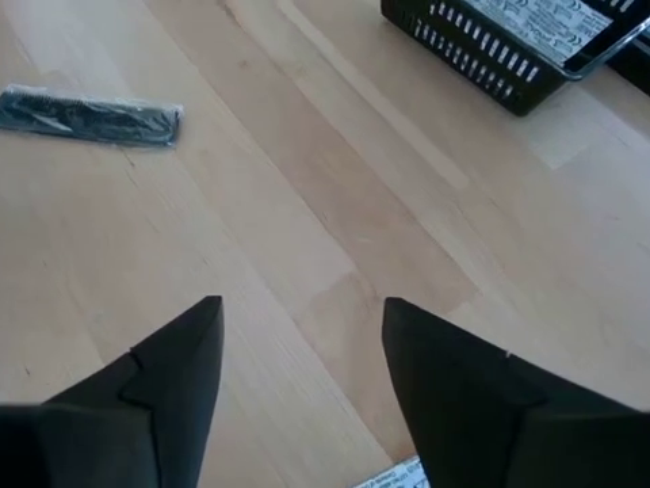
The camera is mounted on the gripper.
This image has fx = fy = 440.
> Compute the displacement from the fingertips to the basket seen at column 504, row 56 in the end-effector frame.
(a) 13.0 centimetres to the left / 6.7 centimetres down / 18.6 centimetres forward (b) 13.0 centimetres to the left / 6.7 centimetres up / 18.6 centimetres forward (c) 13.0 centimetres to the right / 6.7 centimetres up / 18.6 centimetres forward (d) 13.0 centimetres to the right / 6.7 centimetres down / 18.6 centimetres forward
(c)
